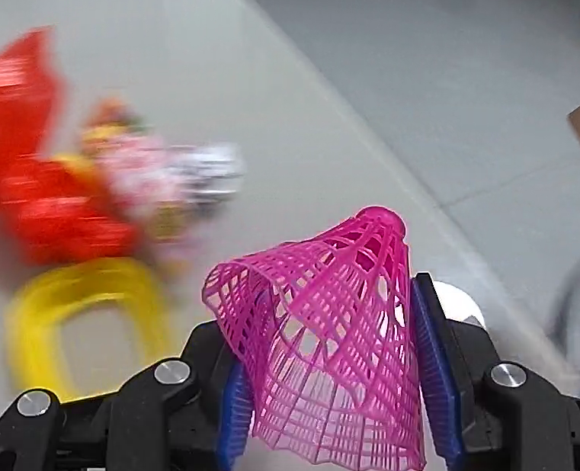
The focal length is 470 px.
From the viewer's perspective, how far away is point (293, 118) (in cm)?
31.3

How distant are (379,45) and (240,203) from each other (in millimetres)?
1735

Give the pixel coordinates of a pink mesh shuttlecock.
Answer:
(331, 344)

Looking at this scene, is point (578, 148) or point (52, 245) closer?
point (52, 245)

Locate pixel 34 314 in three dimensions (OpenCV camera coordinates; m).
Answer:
(-0.123, 0.041, 0.200)

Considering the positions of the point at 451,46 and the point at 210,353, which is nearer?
the point at 210,353

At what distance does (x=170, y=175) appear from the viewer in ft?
0.741

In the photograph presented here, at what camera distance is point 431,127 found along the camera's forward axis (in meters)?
1.475

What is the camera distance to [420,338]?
0.097 meters

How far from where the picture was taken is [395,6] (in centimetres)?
202.9

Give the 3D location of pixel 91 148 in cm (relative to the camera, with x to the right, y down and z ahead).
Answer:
(-11.7, -4.7, 25.3)

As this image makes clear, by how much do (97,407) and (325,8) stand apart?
2153mm

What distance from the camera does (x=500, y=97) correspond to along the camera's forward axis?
1.619 m

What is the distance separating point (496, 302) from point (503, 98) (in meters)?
1.649

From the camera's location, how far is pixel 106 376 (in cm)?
19.7

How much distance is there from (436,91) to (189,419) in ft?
5.639

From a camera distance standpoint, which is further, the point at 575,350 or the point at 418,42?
the point at 418,42

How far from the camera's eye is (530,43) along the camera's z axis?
1.932m
